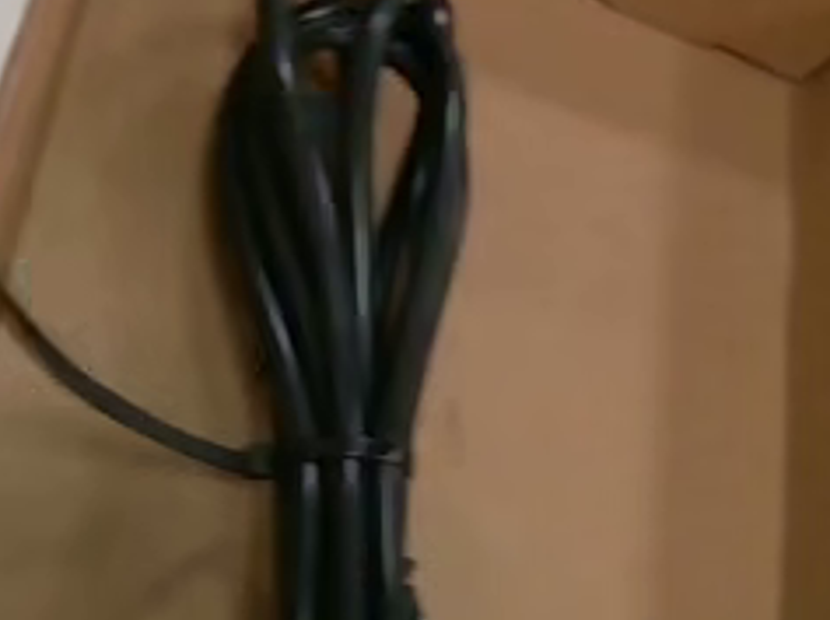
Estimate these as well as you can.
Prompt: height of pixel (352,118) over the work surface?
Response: It's 2.8 cm up.

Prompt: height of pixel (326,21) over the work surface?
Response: Its height is 2.5 cm.

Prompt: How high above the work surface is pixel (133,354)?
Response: Its height is 0.0 cm.

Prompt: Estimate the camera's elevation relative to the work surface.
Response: The camera is at 23.6 cm.

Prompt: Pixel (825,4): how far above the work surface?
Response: It's 2.6 cm up.

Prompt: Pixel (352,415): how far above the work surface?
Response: It's 2.6 cm up.

